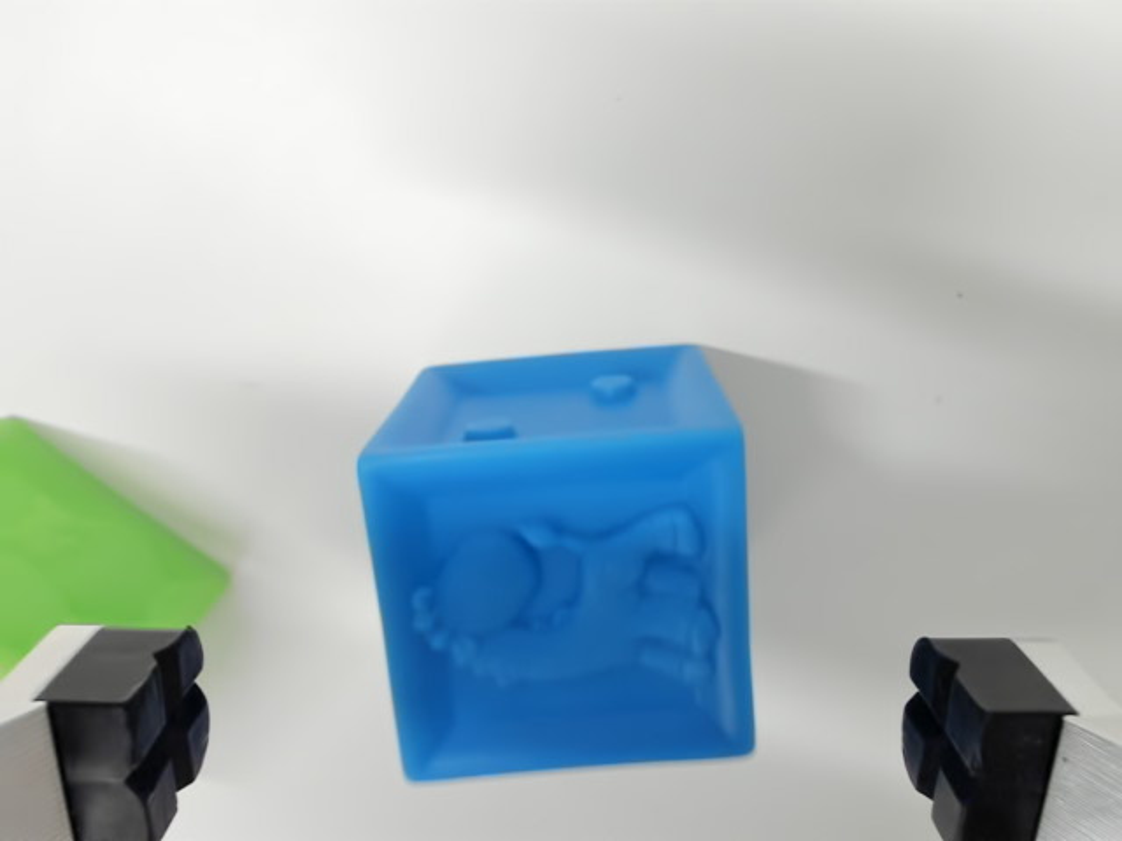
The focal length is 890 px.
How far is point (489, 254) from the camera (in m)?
0.164
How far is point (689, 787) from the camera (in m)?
0.197
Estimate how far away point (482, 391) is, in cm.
16.1
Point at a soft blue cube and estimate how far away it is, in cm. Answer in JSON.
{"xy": [554, 498], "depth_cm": 12.4}
